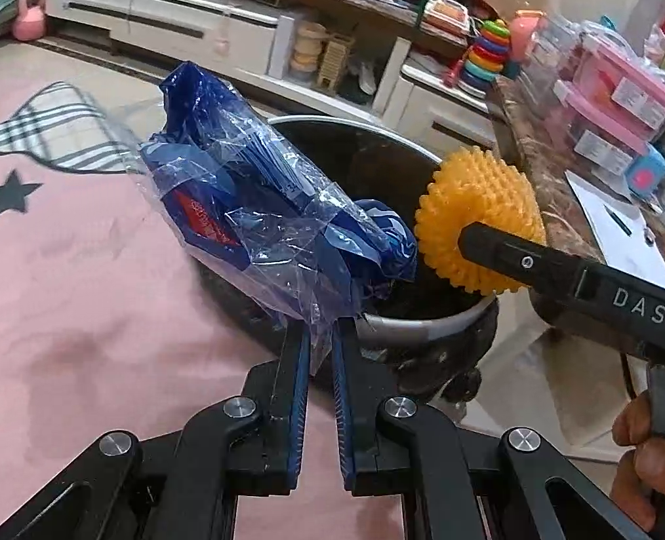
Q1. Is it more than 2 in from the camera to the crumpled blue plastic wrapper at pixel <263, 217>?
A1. yes

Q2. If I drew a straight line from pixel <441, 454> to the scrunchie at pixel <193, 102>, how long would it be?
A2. I don't see the scrunchie anywhere in the frame.

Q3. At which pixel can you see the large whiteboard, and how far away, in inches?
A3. I'd need a view that shows the large whiteboard, and this one doesn't.

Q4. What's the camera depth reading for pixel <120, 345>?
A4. It's about 7 in away.

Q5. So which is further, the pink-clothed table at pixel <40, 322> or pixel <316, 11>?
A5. The farther one is pixel <316, 11>.

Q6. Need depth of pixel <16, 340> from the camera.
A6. Close to 6 in.

